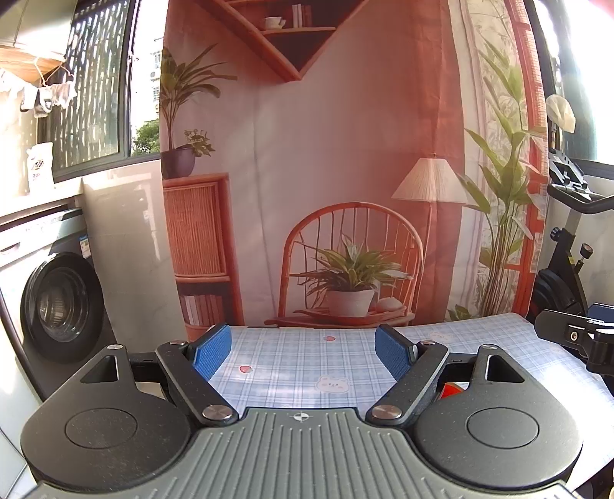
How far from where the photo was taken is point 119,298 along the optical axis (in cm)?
126.8

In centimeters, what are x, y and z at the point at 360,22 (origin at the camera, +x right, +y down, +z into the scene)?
(16.4, -64.7, 57.2)

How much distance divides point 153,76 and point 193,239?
1.04 m

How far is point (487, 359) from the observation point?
0.255 ft

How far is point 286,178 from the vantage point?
72.5 cm

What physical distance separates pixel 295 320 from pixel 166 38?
37.78 inches

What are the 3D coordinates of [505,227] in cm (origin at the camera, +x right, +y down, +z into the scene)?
(65.8, -10.2, 74.9)

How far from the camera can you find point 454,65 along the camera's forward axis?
597 mm

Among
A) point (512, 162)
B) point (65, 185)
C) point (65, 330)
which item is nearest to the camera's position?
point (512, 162)

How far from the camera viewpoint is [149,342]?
1.35 m

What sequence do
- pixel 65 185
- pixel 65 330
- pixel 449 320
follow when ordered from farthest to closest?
1. pixel 65 185
2. pixel 65 330
3. pixel 449 320

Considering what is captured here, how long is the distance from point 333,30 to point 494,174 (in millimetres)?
623

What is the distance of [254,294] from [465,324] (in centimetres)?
62.3

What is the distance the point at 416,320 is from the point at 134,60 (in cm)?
174.3

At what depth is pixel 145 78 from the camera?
3.588 feet

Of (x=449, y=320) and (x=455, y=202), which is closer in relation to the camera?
(x=455, y=202)

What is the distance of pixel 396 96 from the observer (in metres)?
0.64

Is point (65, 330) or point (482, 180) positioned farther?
point (65, 330)

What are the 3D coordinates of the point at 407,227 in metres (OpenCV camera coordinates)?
(0.299, -0.089, 0.760)

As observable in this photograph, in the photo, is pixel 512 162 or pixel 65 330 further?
pixel 65 330

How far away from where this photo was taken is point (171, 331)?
1.31 meters

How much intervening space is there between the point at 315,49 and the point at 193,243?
63.6 centimetres

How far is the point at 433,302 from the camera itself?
847mm
